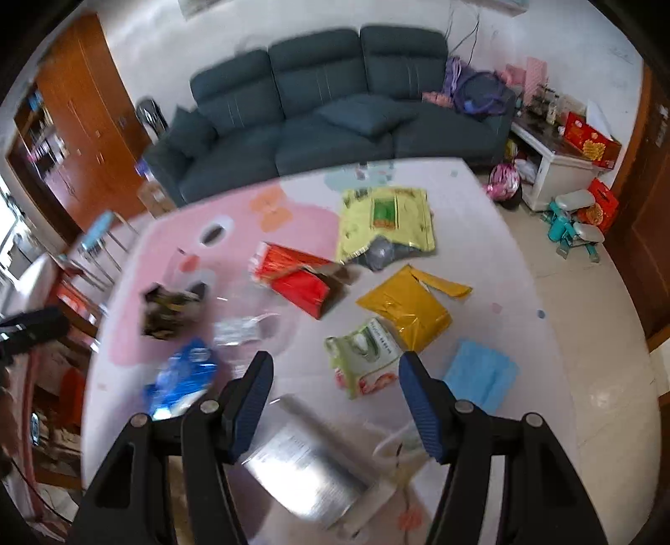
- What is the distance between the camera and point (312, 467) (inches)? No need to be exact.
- approx. 6 in
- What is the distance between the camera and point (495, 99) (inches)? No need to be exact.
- approx. 33 in
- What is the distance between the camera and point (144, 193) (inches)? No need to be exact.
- approx. 59 in
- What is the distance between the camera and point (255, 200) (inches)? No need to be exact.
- approx. 16 in
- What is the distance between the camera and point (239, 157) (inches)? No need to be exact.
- approx. 46 in
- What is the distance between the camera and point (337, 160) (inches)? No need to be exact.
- approx. 44 in
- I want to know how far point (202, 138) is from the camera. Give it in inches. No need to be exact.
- approx. 48 in
